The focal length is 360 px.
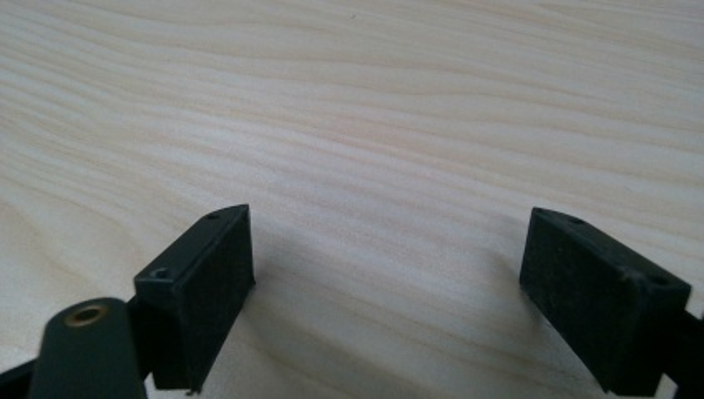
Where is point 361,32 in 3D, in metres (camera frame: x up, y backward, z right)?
(0.070, -0.152, 0.004)

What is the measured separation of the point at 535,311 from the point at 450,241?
0.028 meters

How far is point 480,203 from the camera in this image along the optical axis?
0.111 meters

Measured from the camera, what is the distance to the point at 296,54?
145 millimetres

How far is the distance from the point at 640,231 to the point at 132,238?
151mm

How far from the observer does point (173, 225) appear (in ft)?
0.353

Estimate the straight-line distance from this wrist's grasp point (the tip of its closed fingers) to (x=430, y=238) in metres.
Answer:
0.017

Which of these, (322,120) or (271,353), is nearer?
(271,353)

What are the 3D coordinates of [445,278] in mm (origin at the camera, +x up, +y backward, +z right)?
(-22, -100, 26)

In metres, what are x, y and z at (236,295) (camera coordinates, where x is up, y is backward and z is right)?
(-0.021, -0.078, -0.025)

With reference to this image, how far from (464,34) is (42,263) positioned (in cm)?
16.9

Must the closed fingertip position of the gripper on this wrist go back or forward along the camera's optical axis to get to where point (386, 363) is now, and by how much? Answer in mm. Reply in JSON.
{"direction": "back", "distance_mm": 23}

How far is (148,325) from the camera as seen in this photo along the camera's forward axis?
5.9 cm

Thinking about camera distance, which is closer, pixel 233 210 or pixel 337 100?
pixel 233 210

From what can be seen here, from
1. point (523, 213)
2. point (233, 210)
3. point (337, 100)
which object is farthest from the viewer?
point (337, 100)

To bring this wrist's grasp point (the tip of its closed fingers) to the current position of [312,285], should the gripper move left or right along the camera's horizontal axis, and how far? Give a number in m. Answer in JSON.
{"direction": "left", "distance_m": 0.019}

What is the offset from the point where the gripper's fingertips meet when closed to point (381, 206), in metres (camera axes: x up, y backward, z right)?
(0.004, 0.002, 0.000)

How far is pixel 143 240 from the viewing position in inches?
4.14

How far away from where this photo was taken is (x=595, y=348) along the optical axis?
0.217 ft

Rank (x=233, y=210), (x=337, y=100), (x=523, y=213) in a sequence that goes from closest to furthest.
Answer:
(x=233, y=210)
(x=523, y=213)
(x=337, y=100)

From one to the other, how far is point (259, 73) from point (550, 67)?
11.4 centimetres

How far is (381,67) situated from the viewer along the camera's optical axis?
0.464 ft

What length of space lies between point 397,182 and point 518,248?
0.133ft

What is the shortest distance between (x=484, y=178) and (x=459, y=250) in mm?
27

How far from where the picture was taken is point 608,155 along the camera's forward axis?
0.396 feet

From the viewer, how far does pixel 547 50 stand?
0.481ft
